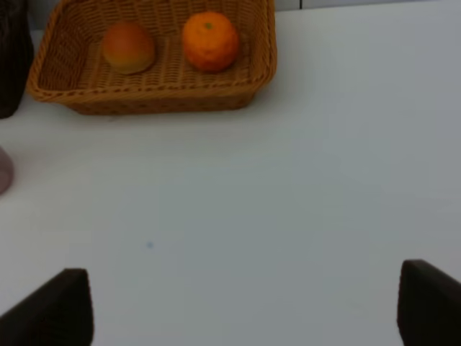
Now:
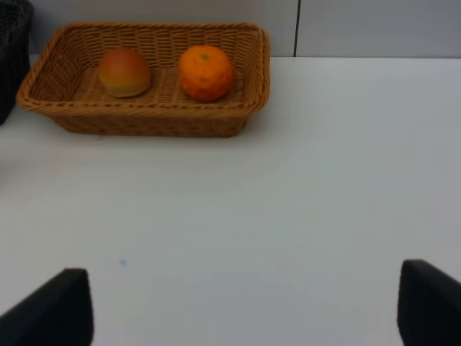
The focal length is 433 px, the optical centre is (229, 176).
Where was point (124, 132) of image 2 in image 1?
[135, 112]
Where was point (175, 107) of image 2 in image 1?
[183, 87]
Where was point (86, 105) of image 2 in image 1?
[96, 92]
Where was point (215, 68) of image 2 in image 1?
[219, 38]
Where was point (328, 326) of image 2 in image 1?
[346, 295]
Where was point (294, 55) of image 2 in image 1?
[300, 7]
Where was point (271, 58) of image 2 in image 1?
[277, 14]
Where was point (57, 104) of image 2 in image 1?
[67, 94]
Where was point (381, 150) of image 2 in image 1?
[393, 110]
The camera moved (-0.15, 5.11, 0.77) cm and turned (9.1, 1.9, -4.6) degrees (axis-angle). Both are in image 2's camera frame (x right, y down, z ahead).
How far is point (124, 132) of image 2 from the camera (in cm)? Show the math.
Match in image 1: (135, 112)
Lens distortion: small
Without the rotation = (135, 112) rotated by (-9.1, -1.9, 4.6) degrees = (124, 173)
Disparity in y = 173 - 132 = 41 px
Pixels from centre = 173 - 176 = -3 px
Depth = (focal length × move down - pixels from centre × move ahead) / disparity = (433 × 5.11 - (-3) × 0.77) / 41 = (2212.63 - (-2.31)) / 41 = 2214.94 / 41 = 54.0 cm
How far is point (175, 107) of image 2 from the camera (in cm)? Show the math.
Match in image 1: (183, 87)
Lens distortion: small
Without the rotation = (183, 87) rotated by (-9.1, -1.9, 4.6) degrees = (174, 153)
Disparity in y = 153 - 107 = 46 px
Pixels from centre = 153 - 176 = -23 px
Depth = (focal length × move down - pixels from centre × move ahead) / disparity = (433 × 5.11 - (-23) × 0.77) / 46 = (2212.63 - (-17.71)) / 46 = 2230.34 / 46 = 48.5 cm
